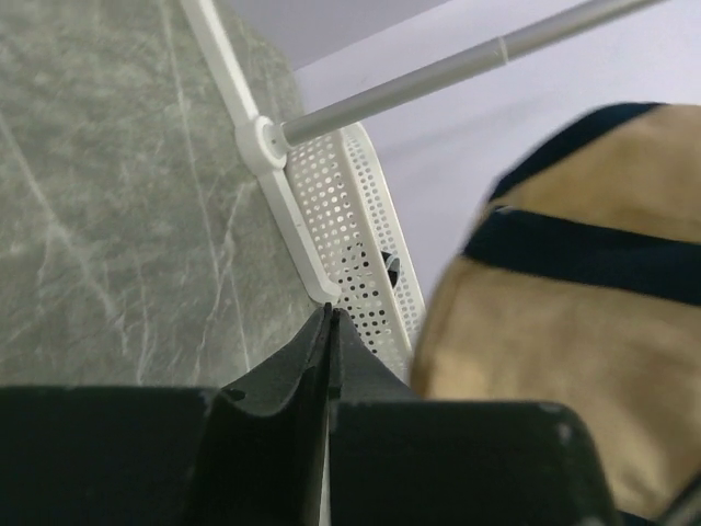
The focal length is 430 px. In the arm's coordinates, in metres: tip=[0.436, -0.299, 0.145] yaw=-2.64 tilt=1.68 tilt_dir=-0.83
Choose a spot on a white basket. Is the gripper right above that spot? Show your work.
White basket: at (334, 172)
Going straight down, the gripper lands at: (62, 407)
Gap right in the image ≈ 0.078 m
Gap up in the image ≈ 0.344 m
Image right, in the arm's axes = (cos(yaw), sin(yaw)) = (cos(-2.64), sin(-2.64)) = (-0.877, -0.481)
Image up, in the arm's axes = (-sin(yaw), cos(yaw)) = (0.481, -0.877)
Move = gap right × image right + gap up × image up = 0.078 × (-0.877, -0.481) + 0.344 × (0.481, -0.877) = (0.097, -0.339) m
Goal = tip + move = (0.436, -0.299) + (0.097, -0.339) = (0.533, -0.638) m
Distance to move = √(0.097² + (-0.339)²) = 0.353 m
Lined up (within 0.02 m)? 0.353 ≥ 0.02, so no
